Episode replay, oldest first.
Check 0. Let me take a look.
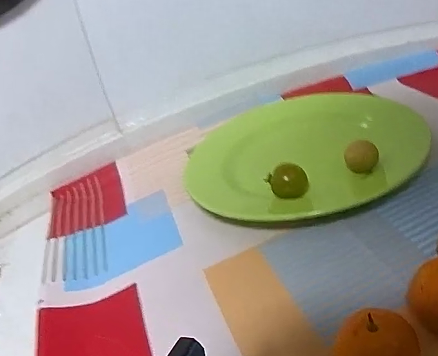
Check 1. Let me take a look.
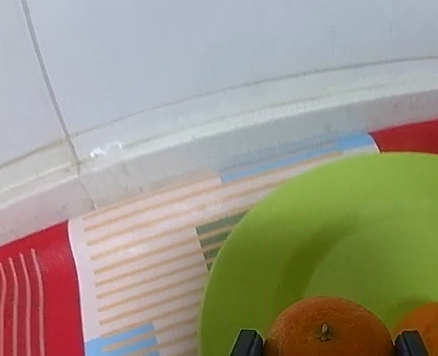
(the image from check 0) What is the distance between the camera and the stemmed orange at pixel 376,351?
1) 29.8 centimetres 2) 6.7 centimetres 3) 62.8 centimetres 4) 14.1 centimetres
4
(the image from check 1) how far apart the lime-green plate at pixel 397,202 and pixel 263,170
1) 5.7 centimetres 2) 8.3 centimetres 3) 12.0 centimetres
2
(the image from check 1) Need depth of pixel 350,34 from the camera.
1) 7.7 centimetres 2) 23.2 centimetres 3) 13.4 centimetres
2
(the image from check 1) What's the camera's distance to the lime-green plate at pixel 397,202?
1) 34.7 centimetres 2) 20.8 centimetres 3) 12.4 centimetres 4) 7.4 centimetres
2
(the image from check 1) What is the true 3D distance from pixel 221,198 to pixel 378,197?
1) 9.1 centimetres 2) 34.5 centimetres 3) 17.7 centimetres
1
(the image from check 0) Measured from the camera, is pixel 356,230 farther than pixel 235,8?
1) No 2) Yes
1
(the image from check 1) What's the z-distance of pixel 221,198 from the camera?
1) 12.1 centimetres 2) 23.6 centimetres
2
